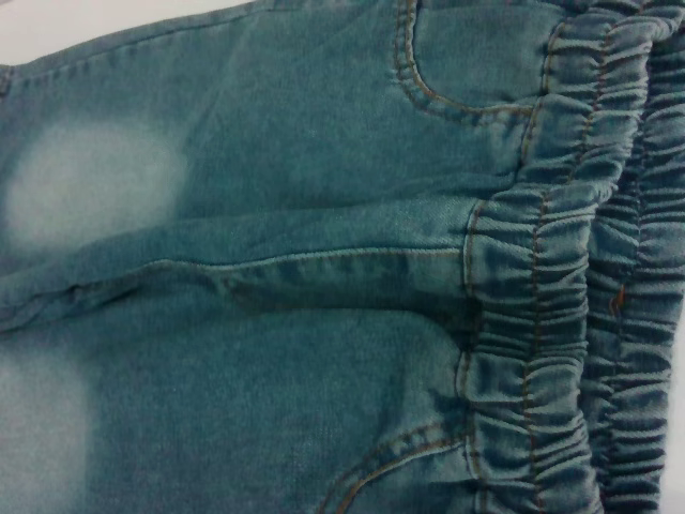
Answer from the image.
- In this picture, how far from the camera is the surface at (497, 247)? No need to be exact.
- 0.24 metres
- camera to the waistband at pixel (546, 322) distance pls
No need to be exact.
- 0.23 metres
